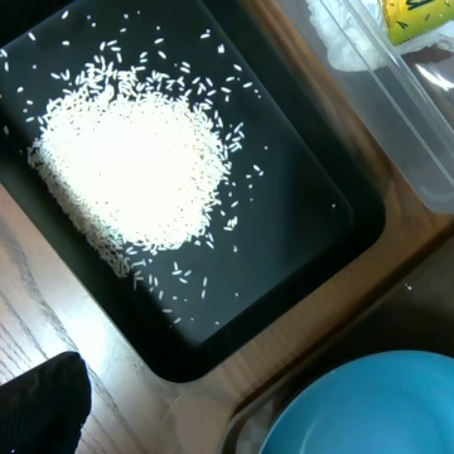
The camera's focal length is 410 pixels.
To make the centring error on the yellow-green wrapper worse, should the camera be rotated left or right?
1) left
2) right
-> 1
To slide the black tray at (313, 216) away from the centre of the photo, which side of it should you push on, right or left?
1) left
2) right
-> 1
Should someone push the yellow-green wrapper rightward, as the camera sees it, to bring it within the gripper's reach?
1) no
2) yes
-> 1
